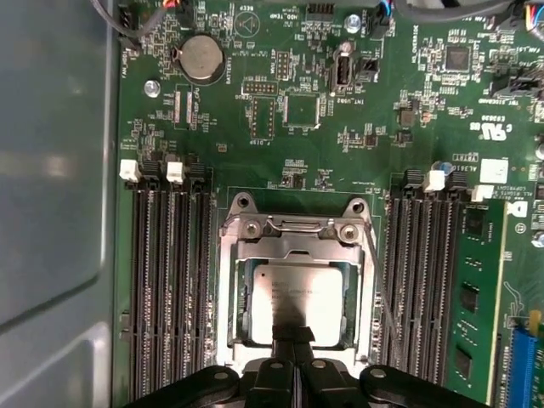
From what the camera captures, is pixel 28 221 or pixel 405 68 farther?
pixel 405 68

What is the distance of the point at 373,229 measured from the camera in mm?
164

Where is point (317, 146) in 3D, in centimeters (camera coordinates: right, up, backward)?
(2.2, 3.0, -16.3)

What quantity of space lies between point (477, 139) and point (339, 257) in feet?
0.293

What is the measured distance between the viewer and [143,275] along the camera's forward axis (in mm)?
164

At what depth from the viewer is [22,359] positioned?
10.9cm

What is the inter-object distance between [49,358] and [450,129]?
19.8 cm

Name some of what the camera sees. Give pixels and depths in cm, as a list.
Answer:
- round coin battery [201, 59]: 15.5 cm
- green motherboard [255, 128]: 16.2 cm
- green memory stick [476, 298]: 14.4 cm
- cpu cover [227, 288]: 16.5 cm

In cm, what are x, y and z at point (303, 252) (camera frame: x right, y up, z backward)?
(1.5, -2.1, -15.9)

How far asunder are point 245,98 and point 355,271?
9.9 cm

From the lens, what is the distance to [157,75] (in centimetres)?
16.1

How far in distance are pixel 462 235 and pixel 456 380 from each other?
6.8cm

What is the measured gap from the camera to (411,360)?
0.543 feet

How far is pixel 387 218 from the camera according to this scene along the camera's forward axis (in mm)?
164

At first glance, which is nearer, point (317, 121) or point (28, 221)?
point (28, 221)

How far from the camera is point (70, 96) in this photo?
129 millimetres

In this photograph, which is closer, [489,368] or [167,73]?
[489,368]

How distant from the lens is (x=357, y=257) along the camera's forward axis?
0.159m
